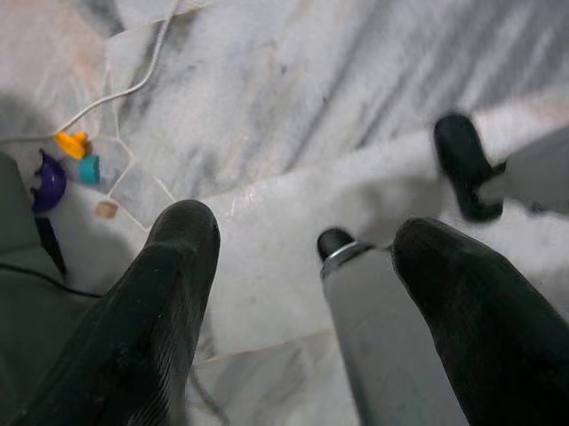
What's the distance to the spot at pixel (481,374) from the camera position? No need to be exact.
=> 7 centimeters
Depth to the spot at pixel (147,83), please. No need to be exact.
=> 63 centimeters
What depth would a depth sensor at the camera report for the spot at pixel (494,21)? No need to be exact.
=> 59 centimeters
